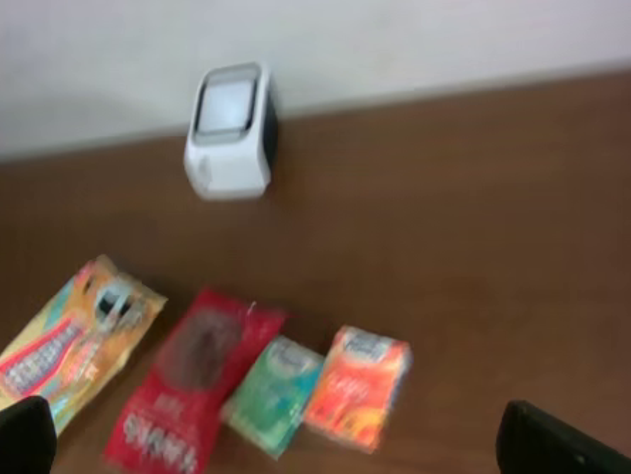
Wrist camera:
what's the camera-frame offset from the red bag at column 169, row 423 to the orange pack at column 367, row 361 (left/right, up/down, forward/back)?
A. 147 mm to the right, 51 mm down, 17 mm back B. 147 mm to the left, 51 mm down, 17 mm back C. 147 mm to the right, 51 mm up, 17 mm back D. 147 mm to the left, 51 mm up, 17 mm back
C
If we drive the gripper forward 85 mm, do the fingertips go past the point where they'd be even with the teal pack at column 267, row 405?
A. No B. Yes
A
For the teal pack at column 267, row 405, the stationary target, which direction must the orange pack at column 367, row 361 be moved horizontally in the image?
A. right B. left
B
